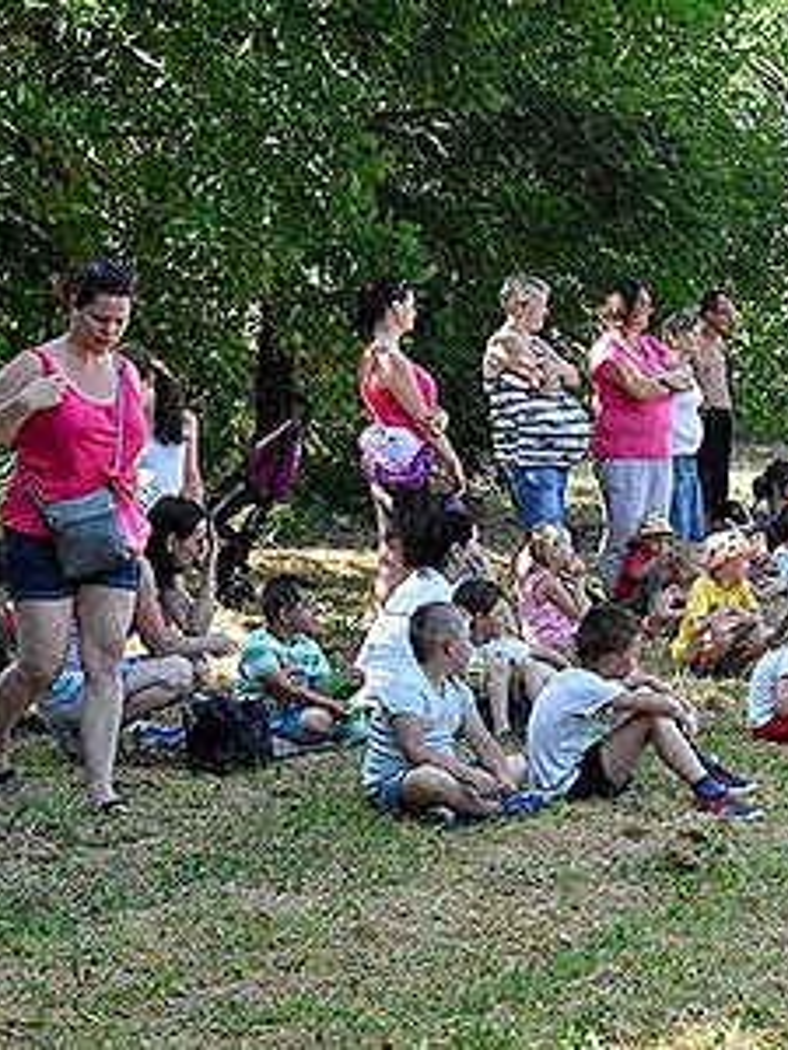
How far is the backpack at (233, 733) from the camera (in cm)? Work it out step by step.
Endpoints: (183, 740), (272, 740)
Real size: about 31.4 cm
Apparent size = 272 - 183 = 89 px
Focal length: about 2280 px
Depth = focal length * real size / apparent size = 2280 * 31.4 / 89 = 804.4 cm
